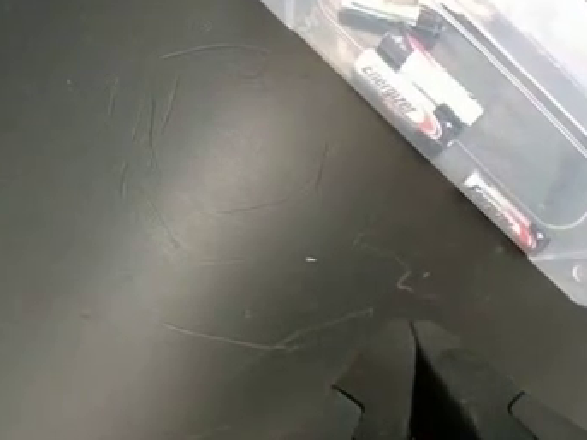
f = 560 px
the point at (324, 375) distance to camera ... 8.9 in
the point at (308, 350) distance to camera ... 9.0 in
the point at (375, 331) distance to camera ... 9.0 in
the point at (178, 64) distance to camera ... 9.4 in
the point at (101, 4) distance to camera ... 9.6 in
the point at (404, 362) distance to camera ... 3.3 in
